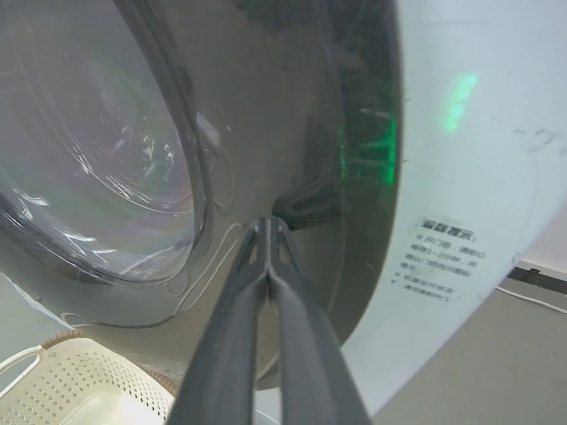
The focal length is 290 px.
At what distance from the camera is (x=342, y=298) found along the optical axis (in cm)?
13.7

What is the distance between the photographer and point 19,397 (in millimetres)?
355

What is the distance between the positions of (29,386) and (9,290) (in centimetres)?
36.2

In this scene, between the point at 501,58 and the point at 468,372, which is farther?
the point at 468,372

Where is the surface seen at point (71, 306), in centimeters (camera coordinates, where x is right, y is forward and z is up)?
(-21.3, 27.2, -9.5)

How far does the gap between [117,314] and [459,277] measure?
272mm

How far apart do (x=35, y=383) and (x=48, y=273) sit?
0.23 metres

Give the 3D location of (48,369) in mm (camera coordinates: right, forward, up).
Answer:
(-343, 386, -231)

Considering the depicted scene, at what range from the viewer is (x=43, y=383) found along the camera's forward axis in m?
0.38

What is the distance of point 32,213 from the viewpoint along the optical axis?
0.940 ft

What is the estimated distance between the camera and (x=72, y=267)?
0.907 feet

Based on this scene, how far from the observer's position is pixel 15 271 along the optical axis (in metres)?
0.28

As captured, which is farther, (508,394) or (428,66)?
(508,394)

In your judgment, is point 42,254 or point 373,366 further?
point 42,254

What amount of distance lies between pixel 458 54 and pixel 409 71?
0.047 ft

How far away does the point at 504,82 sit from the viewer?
0.308ft

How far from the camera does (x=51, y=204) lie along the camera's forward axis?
29.4 cm
